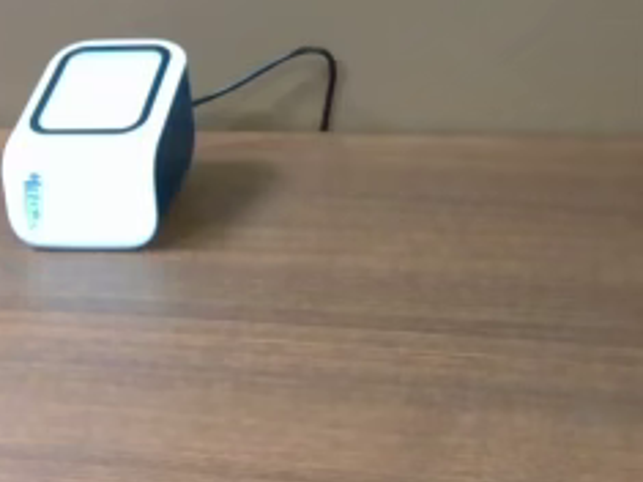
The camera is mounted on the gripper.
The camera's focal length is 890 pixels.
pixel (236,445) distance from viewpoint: 37.6cm.
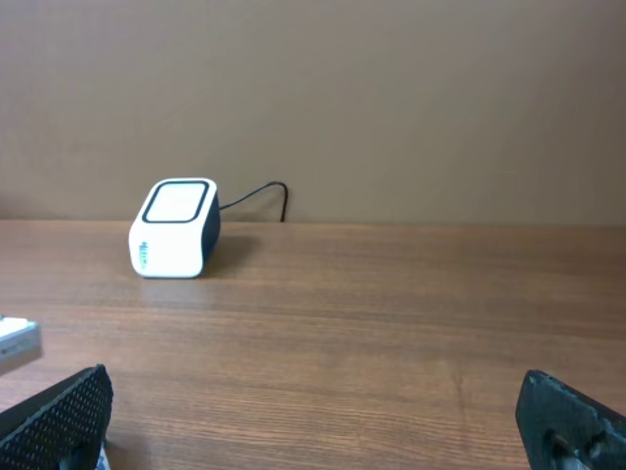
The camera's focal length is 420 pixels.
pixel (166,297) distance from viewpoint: 47.5cm.
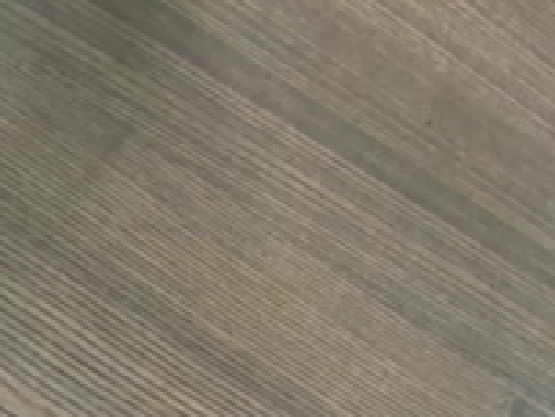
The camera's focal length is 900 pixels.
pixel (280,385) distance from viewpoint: 27.9cm.
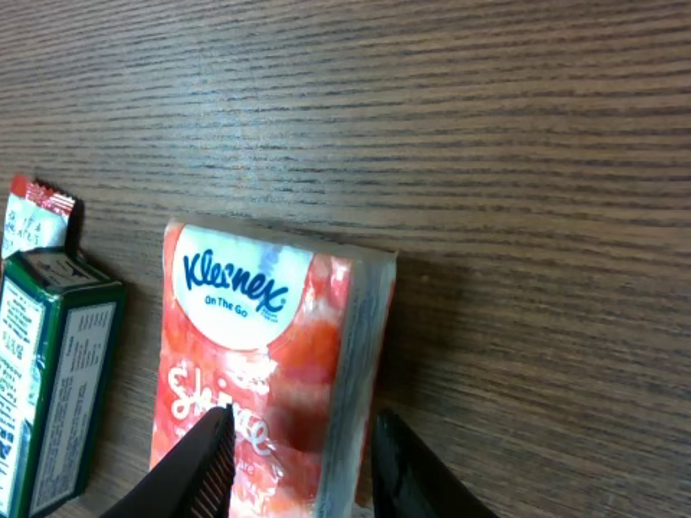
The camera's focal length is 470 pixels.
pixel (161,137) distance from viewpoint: 14.4cm.
